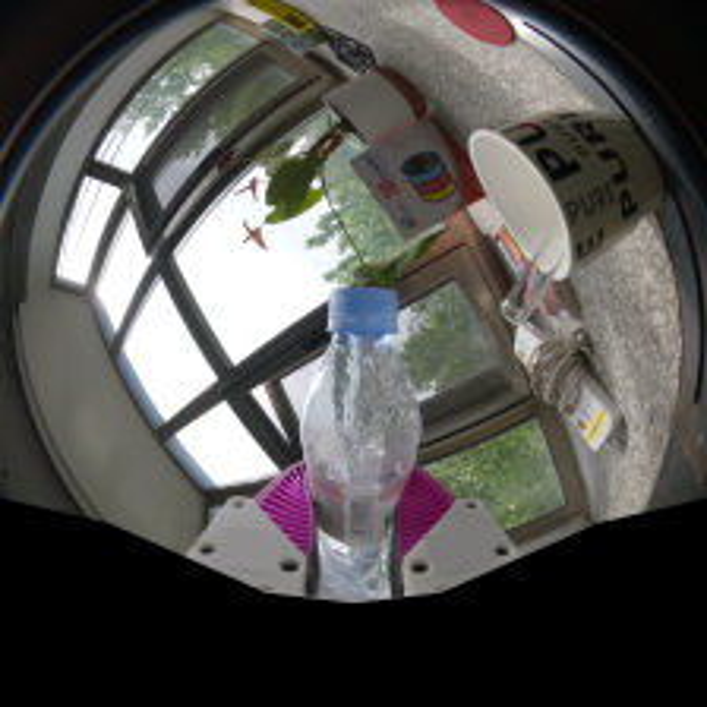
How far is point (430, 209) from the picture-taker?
46.1 cm

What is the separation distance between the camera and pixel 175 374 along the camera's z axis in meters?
1.337

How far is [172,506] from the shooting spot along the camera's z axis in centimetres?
143.2

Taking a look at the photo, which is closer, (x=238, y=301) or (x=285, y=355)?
(x=285, y=355)

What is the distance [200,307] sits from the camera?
1115mm

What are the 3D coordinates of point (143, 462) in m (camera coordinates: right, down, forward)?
(-1.524, 0.796, 1.423)

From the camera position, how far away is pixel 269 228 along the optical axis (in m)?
0.909

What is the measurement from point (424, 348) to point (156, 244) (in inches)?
47.80

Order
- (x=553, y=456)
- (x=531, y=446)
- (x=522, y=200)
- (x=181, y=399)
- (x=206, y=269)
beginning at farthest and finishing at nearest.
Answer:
(x=181, y=399) > (x=206, y=269) > (x=531, y=446) > (x=553, y=456) > (x=522, y=200)

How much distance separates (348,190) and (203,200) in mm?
626

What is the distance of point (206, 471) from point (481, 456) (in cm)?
172.5

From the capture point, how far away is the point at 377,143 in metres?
0.427

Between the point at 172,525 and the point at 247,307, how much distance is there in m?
1.704

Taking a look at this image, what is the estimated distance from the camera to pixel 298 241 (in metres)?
0.900

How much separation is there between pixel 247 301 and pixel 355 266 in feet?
1.512

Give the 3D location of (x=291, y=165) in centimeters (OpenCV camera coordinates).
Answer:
(-12.1, -36.5, 43.8)

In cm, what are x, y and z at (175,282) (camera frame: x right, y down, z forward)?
(-84.1, -33.0, 107.0)

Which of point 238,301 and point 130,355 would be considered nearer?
point 238,301

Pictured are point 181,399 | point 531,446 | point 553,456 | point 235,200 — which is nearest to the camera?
point 553,456

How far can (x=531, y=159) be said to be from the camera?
0.068 metres

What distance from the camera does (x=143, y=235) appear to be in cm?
91.1

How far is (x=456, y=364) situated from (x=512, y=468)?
0.437m

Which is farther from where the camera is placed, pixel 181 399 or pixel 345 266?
pixel 181 399
